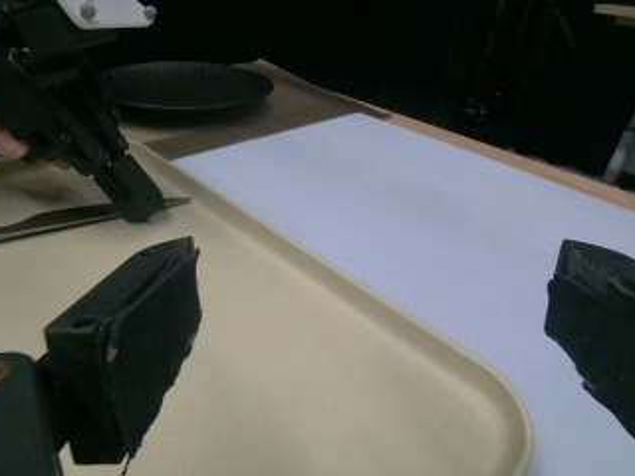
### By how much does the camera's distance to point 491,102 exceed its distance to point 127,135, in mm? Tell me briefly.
Around 1344 millimetres, I think.

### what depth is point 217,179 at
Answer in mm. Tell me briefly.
About 365 millimetres.

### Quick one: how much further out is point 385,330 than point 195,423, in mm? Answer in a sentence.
My estimate is 45 millimetres.

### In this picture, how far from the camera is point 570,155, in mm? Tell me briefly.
Looks like 1582 millimetres.

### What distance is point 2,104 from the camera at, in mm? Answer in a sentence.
The camera is 233 millimetres from point 2,104.

